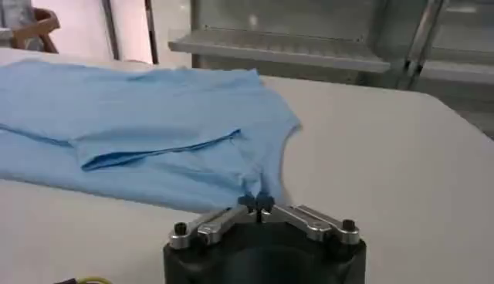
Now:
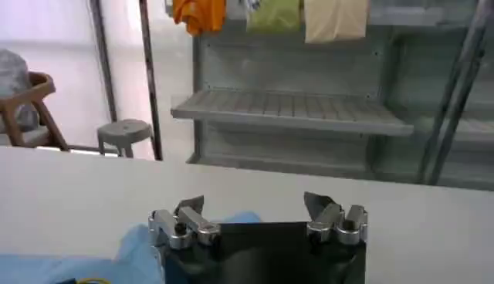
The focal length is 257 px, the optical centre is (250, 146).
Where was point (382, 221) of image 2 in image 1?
[317, 100]
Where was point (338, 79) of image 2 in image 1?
[330, 22]
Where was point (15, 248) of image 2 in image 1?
[54, 96]
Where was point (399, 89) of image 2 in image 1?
[387, 33]
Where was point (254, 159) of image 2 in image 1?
hidden
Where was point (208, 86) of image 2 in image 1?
[205, 25]
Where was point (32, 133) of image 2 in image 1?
hidden
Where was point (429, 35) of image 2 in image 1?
out of view
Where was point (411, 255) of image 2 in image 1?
[328, 115]
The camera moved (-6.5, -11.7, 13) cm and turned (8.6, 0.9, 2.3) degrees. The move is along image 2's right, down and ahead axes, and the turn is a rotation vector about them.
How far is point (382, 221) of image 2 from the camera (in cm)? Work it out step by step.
Same point in image 1: (317, 100)
Lens distortion: small
Corrected for the turn = (317, 100) rotated by (-8.6, -0.9, -2.3) degrees = (311, 137)
Parallax in y = 137 - 221 = -84 px
Pixels from centre = 137 - 146 = -9 px
Depth = (focal length * move down - pixels from centre * move ahead) / parallax = (257 * (-11.7) - (-9) * 13) / (-84) = (-3006.9 - (-117)) / (-84) = -2889.9 / (-84) = 34.4 cm
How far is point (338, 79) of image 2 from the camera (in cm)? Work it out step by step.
Same point in image 1: (330, 22)
Lens distortion: small
Corrected for the turn = (330, 22) rotated by (-8.6, -0.9, -2.3) degrees = (317, 64)
Parallax in x = 317 - 338 = -21 px
Pixels from centre = 317 - 250 = 67 px
Depth = (focal length * move right - pixels from centre * move ahead) / parallax = (257 * (-6.5) - 67 * 13) / (-21) = (-1670.5 - 871) / (-21) = -2541.5 / (-21) = 121.0 cm
